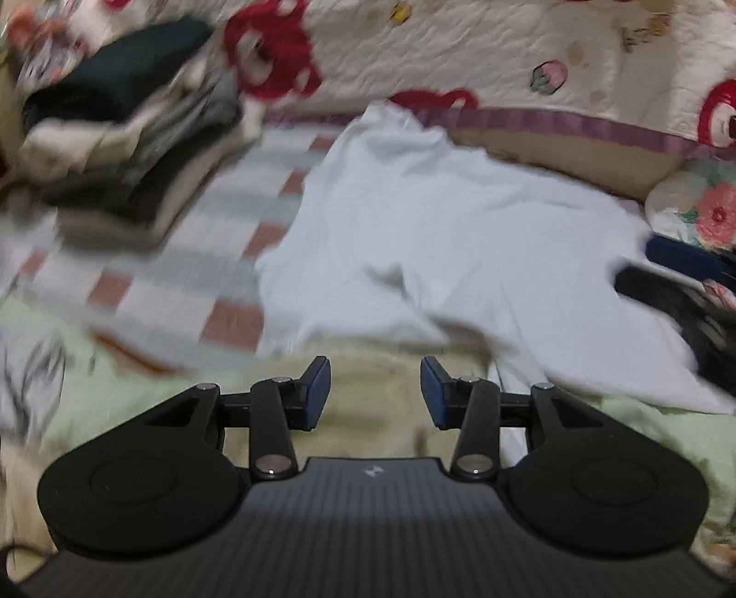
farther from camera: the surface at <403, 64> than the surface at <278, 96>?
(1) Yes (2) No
2
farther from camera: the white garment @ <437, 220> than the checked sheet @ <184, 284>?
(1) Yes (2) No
1
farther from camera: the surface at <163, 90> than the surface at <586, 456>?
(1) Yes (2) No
1
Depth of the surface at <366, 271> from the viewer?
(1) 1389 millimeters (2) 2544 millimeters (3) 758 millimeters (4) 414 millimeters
4
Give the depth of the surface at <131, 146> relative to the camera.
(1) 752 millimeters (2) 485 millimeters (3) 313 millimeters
3
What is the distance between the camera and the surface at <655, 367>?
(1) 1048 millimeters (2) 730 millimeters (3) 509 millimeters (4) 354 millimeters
4
